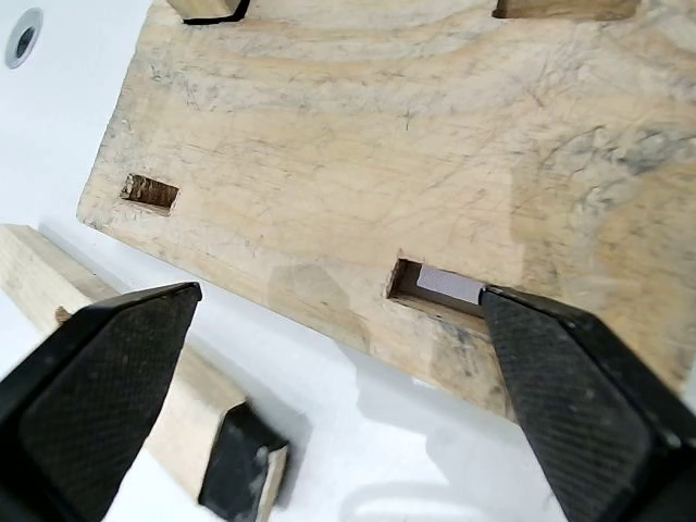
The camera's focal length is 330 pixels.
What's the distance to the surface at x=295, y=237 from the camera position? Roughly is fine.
Roughly 12 centimeters from the viewpoint.
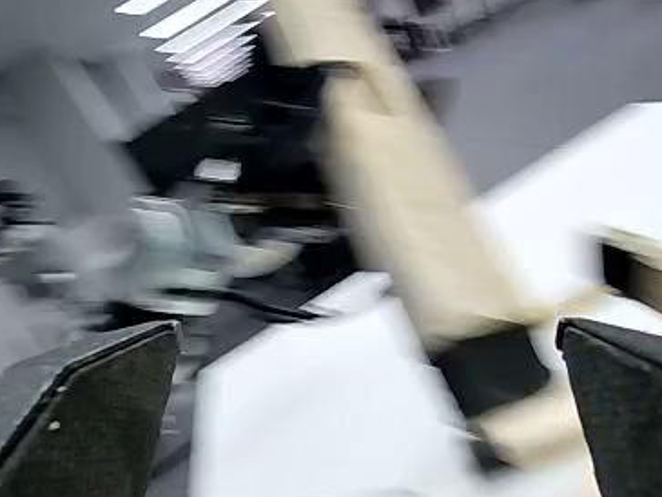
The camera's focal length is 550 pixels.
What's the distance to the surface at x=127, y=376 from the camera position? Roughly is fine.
Roughly 8 centimeters from the viewpoint.
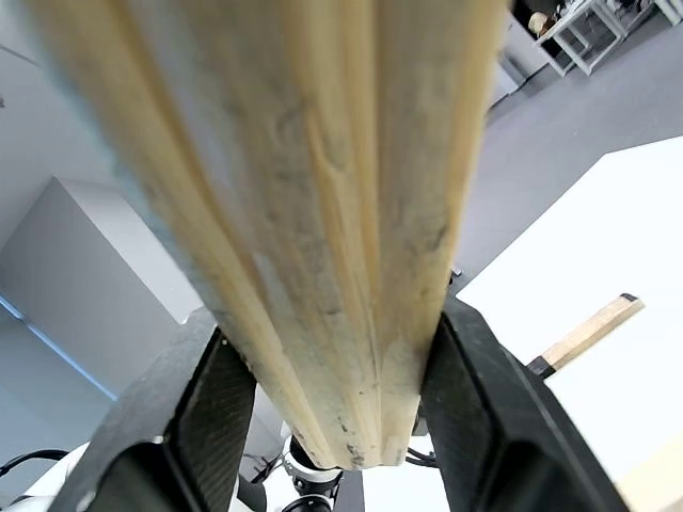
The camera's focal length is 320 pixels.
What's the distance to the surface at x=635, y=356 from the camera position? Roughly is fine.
Roughly 31 centimeters from the viewpoint.
